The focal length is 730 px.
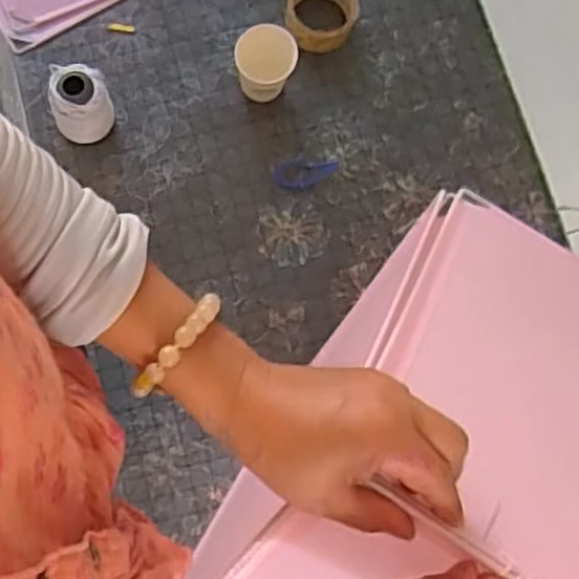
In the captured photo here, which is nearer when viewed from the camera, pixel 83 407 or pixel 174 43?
pixel 83 407

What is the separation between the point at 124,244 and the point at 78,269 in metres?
0.026

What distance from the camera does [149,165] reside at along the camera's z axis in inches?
35.51

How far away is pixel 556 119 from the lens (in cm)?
151.0

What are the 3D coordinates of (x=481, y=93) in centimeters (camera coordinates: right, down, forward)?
(24.2, -25.3, 96.6)

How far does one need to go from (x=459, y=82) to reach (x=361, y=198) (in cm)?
20.5

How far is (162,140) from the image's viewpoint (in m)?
0.911

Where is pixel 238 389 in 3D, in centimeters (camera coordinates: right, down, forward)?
(-2.6, 4.8, 36.2)

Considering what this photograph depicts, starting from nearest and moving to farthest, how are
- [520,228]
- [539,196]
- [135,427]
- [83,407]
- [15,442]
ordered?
1. [15,442]
2. [83,407]
3. [520,228]
4. [135,427]
5. [539,196]

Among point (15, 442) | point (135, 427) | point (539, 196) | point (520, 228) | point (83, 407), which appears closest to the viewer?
point (15, 442)

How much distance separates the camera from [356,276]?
91.9 centimetres

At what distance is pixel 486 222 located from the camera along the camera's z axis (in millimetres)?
656

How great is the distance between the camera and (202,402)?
35.7 cm

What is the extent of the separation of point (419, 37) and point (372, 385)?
0.724m

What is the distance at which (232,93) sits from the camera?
925 mm

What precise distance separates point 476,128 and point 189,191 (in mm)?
376

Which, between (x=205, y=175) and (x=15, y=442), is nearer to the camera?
(x=15, y=442)

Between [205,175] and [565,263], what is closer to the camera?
[565,263]

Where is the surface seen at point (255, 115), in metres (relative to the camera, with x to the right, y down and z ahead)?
(-0.045, -0.223, 0.926)

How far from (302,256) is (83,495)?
0.600 metres

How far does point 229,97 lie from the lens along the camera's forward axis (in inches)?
36.38

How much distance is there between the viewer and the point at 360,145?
93.8 centimetres

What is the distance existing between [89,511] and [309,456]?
0.107m
